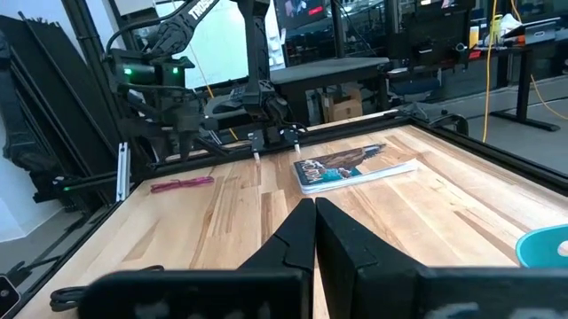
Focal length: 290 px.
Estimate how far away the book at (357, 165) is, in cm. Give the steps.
Real span ≈ 23.0 cm
Opposite edges: (298, 179), (408, 154)
Apparent span = √((408 − 298)² + (179 − 154)²) = 113 px
Depth = focal length × real span ÷ apparent span = 290 × 23.0 ÷ 113 = 59.0 cm
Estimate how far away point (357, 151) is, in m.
0.638
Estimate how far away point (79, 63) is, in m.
2.723
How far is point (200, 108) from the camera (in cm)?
53.7
